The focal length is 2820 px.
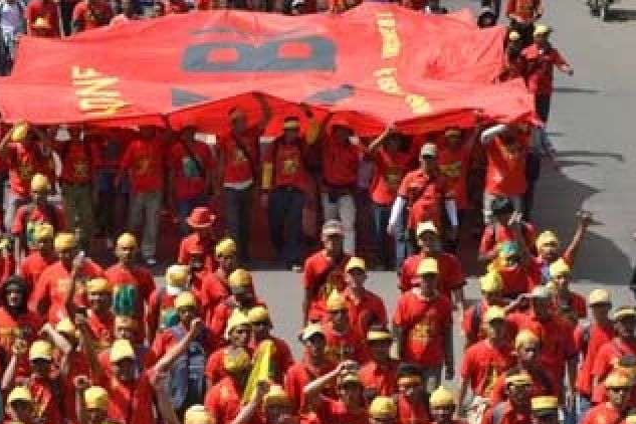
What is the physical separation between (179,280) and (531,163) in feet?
23.2

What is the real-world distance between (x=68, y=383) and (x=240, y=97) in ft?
26.9

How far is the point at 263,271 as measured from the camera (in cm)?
2454

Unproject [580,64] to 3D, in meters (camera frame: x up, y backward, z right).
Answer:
(1.88, -36.19, 3.35)

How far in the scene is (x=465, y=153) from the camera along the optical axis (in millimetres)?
24360

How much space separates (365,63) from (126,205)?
3.04 m

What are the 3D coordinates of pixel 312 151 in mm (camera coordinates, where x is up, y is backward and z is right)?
(531, -24693, -44)

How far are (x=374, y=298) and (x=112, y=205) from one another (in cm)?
697

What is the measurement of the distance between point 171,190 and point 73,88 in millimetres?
1483

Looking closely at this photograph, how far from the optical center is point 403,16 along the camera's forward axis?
28197mm

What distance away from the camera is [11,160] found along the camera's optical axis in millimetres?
24607

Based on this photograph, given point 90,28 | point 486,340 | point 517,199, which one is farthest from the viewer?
point 90,28

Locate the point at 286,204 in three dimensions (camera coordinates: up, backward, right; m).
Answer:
(0.07, -24.68, -0.27)

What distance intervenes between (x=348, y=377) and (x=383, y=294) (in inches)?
303

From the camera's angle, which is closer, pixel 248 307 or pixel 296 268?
pixel 248 307

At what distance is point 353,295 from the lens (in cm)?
1845

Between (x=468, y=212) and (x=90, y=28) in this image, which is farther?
(x=90, y=28)

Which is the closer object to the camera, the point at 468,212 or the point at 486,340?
the point at 486,340

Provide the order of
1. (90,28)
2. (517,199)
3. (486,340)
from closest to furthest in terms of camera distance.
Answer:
1. (486,340)
2. (517,199)
3. (90,28)

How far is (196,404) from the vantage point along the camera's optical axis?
17919 millimetres

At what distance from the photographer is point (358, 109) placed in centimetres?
2466

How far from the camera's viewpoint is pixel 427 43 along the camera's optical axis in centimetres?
2733

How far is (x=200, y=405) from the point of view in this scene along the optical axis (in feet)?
55.7
